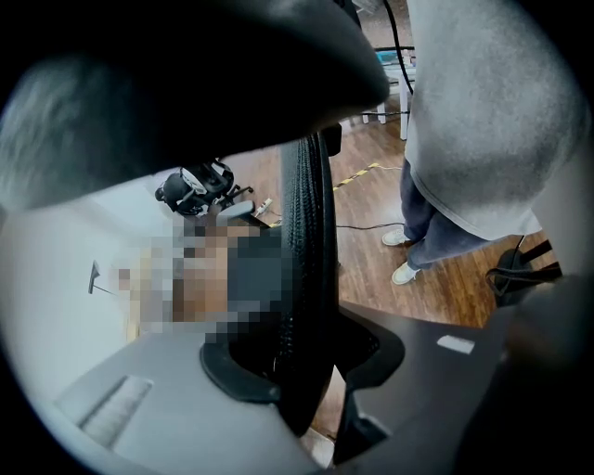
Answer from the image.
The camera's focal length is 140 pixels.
**Distance, the spot at (233, 201) to the spot at (342, 249)? In meters, please. Leave out the unit.**
1.66

**Which is nearer to the camera, would you say: the spot at (233, 201) or the spot at (404, 248)?**
spot at (404, 248)

**Quick one: depth of the spot at (257, 167)? In meters, please. Leave out the unit.**
2.10

**Find the distance between the spot at (266, 216) and the spot at (203, 187). In meters, please. Leave out the unit.**
0.89

**closer one? the spot at (203, 187) / the spot at (364, 170)**
spot at (364, 170)

